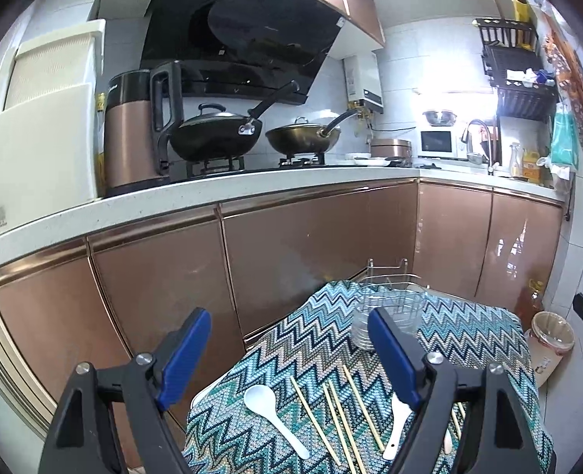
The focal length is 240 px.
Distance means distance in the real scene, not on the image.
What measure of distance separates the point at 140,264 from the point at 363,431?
0.450 metres

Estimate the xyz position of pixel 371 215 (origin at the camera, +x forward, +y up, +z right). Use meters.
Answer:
(0.843, 0.081, 0.297)

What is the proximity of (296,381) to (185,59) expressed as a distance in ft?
3.461

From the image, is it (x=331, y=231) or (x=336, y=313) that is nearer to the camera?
(x=336, y=313)

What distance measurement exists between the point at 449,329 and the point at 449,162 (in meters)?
1.473

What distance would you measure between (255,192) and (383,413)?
1.560 ft

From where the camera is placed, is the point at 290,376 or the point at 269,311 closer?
the point at 290,376

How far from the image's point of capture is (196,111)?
34.21 inches

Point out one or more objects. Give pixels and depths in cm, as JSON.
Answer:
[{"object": "zigzag-cloth table", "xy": [467, 333], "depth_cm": 40.1}, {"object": "white spoon", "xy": [272, 414], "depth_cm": 28.9}]

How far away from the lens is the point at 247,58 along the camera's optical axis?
0.779m

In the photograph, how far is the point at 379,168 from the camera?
2.711 feet

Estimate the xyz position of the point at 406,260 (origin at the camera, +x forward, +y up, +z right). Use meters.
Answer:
(1.219, -0.130, 0.646)

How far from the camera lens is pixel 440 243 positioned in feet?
3.814

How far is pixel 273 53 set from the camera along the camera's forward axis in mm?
806

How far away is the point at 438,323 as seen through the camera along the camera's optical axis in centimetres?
46.4

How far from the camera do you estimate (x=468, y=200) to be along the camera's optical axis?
3.219ft

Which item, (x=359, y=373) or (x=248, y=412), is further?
(x=359, y=373)

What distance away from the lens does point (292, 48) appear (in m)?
0.808
